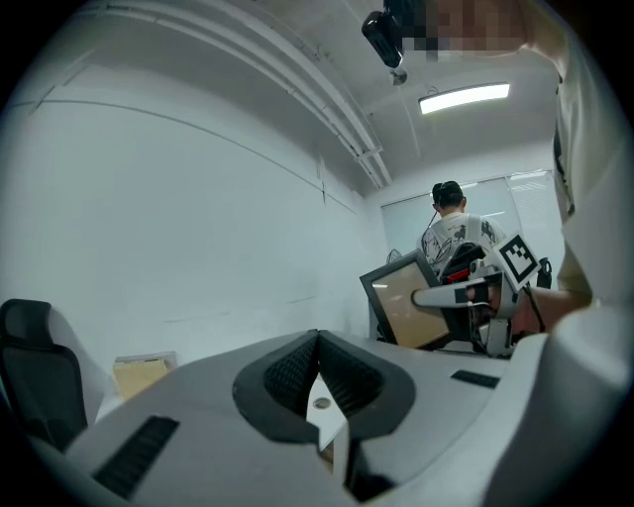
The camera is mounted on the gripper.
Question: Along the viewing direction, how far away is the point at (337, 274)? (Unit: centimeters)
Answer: 157.8 centimeters

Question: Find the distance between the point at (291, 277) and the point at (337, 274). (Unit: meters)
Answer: 0.641 meters

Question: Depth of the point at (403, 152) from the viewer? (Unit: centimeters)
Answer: 240.7 centimeters

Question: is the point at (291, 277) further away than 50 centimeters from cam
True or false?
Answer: true

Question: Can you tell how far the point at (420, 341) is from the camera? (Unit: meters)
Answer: 0.176 meters

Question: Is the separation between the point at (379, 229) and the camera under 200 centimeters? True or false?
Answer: false

